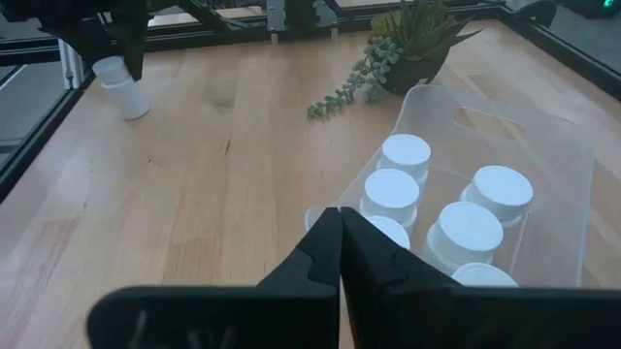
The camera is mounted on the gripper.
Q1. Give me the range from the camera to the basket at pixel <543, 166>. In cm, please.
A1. 32 cm.

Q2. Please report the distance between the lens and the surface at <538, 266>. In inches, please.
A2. 10 in.

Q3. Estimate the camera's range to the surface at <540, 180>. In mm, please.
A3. 305 mm.

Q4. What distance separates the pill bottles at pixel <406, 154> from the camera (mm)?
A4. 235 mm.

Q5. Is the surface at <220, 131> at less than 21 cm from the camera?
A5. No.

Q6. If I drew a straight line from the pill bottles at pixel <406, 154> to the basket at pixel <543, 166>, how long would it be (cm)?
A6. 19 cm.

